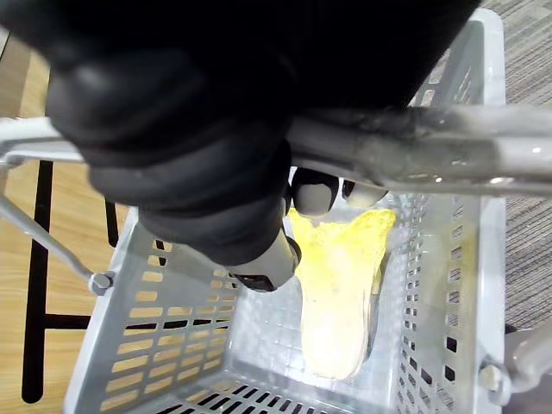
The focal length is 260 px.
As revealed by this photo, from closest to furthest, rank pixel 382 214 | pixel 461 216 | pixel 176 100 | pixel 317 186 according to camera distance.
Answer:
pixel 176 100 < pixel 317 186 < pixel 461 216 < pixel 382 214

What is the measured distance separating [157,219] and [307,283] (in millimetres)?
265

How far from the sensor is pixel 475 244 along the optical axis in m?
0.139

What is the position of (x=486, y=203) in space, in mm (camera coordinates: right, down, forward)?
(116, -7, 139)

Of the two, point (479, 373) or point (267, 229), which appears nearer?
point (267, 229)

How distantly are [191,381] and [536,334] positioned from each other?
294 millimetres

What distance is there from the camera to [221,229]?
0.064 m

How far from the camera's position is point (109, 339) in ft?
0.665

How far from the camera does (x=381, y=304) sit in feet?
0.987

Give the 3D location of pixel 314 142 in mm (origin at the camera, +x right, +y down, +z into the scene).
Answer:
(11, -18, 63)

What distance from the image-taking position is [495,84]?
0.493 ft

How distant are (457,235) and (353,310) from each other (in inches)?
5.98

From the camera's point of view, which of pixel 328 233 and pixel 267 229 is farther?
pixel 328 233

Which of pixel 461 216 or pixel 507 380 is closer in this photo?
pixel 507 380

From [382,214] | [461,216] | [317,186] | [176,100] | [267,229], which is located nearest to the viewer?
[176,100]

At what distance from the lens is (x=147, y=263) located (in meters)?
0.229

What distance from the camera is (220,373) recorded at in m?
0.320

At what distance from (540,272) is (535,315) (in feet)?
0.289

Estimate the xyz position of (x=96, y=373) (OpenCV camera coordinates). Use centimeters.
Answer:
(-13.1, 11.8, 19.4)

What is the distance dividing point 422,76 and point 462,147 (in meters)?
0.021

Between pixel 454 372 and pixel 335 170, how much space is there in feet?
0.524

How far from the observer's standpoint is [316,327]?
0.987ft

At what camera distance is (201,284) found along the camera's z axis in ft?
0.934
